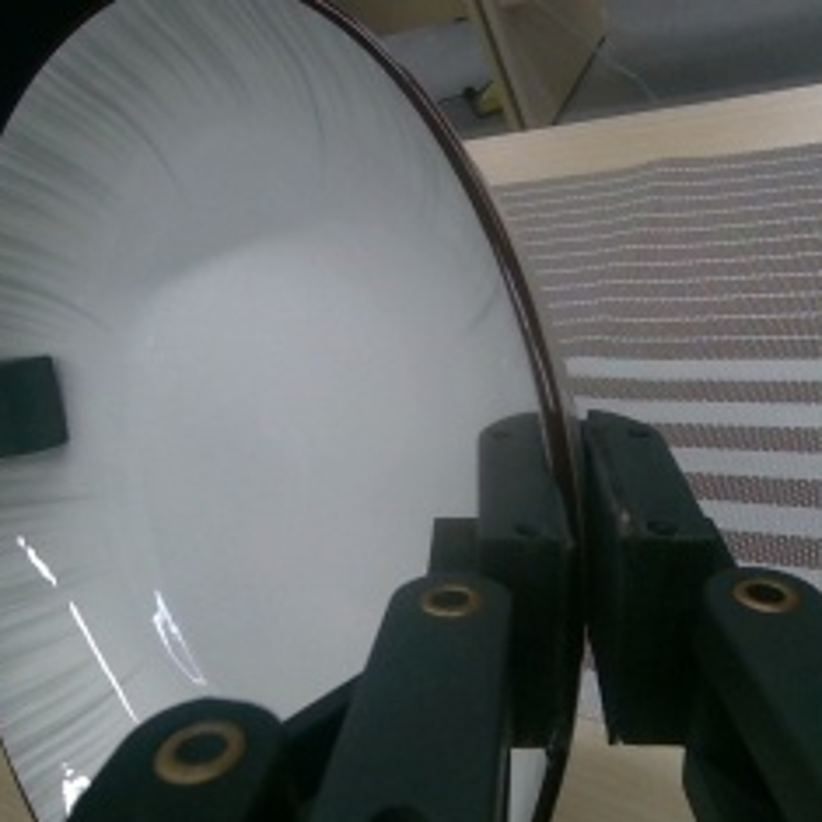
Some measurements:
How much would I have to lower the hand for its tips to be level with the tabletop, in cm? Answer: 14.4 cm
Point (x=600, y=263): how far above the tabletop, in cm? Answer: 0.0 cm
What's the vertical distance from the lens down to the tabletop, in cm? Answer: 22.7 cm
